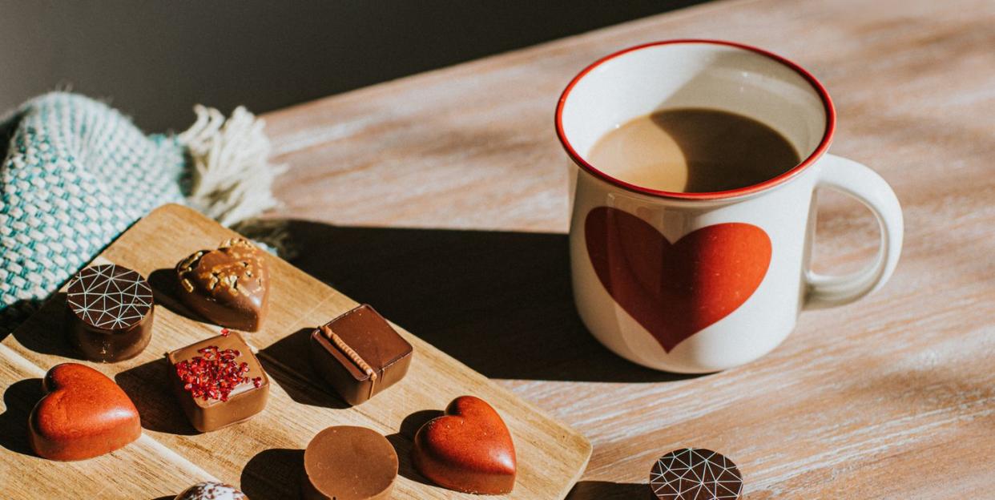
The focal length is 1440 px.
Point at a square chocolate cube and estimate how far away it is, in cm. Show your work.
Location: (218, 381)
Edge pixels: (167, 357), (264, 404)
Apparent size = √((264 − 167)² + (404 − 357)²) = 108 px
Physical size ≈ 3.2 cm
Distance from the camera = focal length × physical size ÷ apparent size = 1440 × 3.2 ÷ 108 = 42.7 cm
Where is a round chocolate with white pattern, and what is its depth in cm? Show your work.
Location: (110, 312)
Edge pixels: (105, 264), (114, 360)
Apparent size = √((114 − 105)² + (360 − 264)²) = 96 px
Physical size ≈ 2.9 cm
Distance from the camera = focal length × physical size ÷ apparent size = 1440 × 2.9 ÷ 96 = 43.5 cm
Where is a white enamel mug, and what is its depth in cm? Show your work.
Location: (708, 237)
Edge pixels: (690, 40), (723, 368)
Apparent size = √((723 − 690)² + (368 − 40)²) = 330 px
Physical size ≈ 10.2 cm
Distance from the camera = focal length × physical size ÷ apparent size = 1440 × 10.2 ÷ 330 = 44.5 cm
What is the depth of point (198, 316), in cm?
45.6
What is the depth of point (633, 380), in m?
0.479
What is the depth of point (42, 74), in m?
0.645
